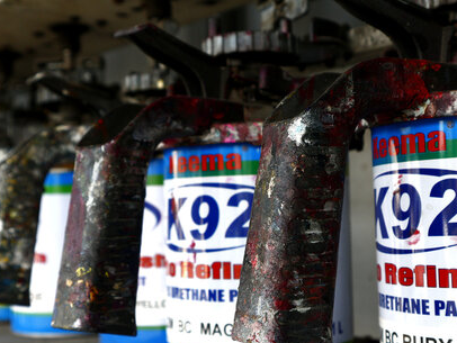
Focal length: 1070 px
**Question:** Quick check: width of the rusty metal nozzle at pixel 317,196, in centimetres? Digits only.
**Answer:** 4

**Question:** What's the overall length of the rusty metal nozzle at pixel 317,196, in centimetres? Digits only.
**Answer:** 14

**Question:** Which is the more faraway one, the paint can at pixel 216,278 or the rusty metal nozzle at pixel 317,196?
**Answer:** paint can

